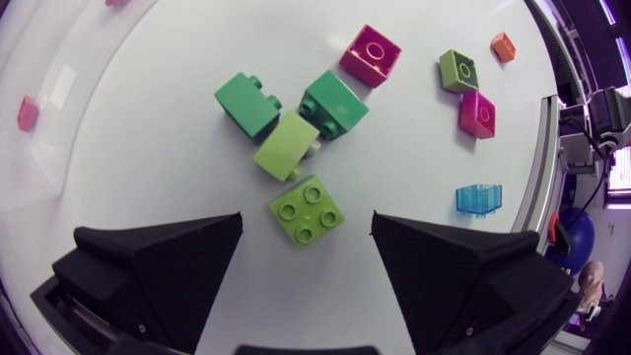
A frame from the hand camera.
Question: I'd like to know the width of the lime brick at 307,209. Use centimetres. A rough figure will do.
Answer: 3 cm

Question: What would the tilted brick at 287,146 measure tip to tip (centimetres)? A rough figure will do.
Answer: 3 cm

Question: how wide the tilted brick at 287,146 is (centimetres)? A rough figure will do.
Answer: 2 cm

